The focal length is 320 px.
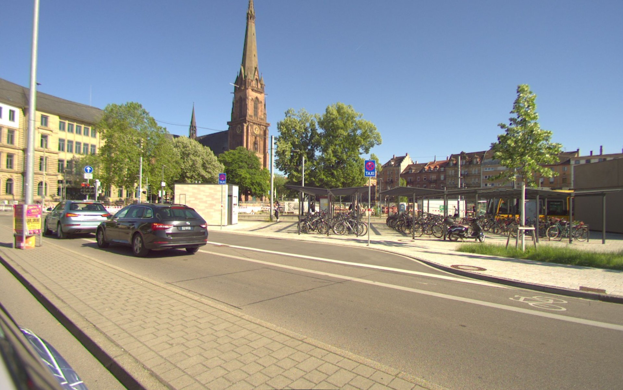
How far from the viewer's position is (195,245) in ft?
30.0

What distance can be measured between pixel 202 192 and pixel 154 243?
1426 cm

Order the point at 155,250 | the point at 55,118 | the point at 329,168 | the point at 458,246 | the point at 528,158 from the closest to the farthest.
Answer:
the point at 155,250 → the point at 528,158 → the point at 458,246 → the point at 329,168 → the point at 55,118

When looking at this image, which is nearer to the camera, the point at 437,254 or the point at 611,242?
the point at 437,254

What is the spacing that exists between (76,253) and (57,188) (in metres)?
75.2

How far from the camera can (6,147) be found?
197 feet

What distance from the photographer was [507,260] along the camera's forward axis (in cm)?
951

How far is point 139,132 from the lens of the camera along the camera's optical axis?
61652 millimetres

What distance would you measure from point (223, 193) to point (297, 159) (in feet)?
129

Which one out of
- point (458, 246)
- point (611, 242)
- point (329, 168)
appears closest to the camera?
point (458, 246)

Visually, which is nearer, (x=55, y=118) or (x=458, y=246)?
(x=458, y=246)

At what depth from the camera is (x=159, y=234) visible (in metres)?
8.49

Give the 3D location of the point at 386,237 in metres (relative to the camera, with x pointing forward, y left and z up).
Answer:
(16.83, -4.15, -2.20)

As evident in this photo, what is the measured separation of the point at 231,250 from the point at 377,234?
966 cm

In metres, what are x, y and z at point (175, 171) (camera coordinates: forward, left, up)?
(65.77, 26.71, 4.36)

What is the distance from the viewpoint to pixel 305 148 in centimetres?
6212

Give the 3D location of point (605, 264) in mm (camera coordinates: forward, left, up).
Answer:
(8731, -8071, -1856)

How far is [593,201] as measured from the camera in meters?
22.2

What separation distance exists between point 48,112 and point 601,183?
85591 millimetres

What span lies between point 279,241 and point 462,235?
860 centimetres

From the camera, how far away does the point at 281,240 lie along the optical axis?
46.1ft

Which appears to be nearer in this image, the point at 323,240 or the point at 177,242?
the point at 177,242

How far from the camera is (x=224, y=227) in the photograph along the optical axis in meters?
22.0
